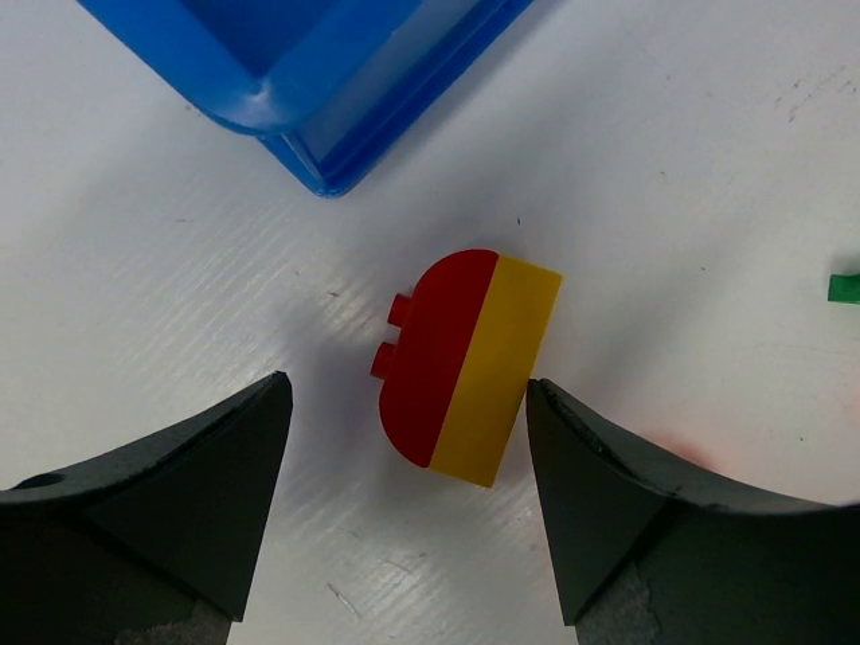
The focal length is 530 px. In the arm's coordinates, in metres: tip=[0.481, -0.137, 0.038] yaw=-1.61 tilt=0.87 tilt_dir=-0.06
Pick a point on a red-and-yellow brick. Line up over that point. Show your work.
Red-and-yellow brick: at (470, 363)
Going straight down, the gripper lands at: (407, 388)
Gap right in the picture ≈ 0.018 m
Gap up in the picture ≈ 0.007 m
Picture right, in the arm's axes = (cos(yaw), sin(yaw)) = (cos(-1.61), sin(-1.61)) = (-0.039, -0.999)
Picture up, in the arm's axes = (-sin(yaw), cos(yaw)) = (0.999, -0.039)
Move = gap right * picture right + gap up * picture up = 0.018 * (-0.039, -0.999) + 0.007 * (0.999, -0.039) = (0.006, -0.018) m
New position = tip + move = (0.481, -0.137) + (0.006, -0.018) = (0.487, -0.155) m
Length of the move = sqrt(0.006^2 + (-0.018)^2) = 0.019 m
Lined up before the move (within 0.02 m)? 0.019 < 0.02, so yes
